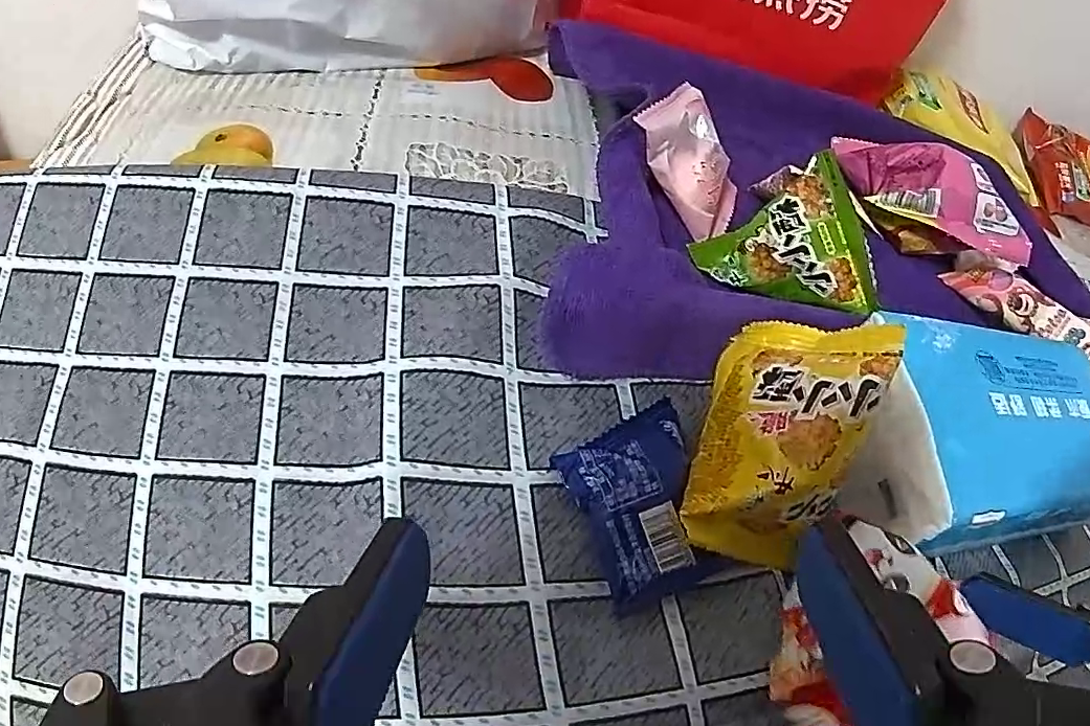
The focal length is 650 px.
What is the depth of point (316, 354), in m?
0.209
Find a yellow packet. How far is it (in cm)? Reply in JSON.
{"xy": [795, 393], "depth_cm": 19.2}
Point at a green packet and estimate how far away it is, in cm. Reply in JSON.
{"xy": [801, 247], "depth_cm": 25.6}
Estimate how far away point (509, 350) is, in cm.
23.4
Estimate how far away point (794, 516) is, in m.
0.191
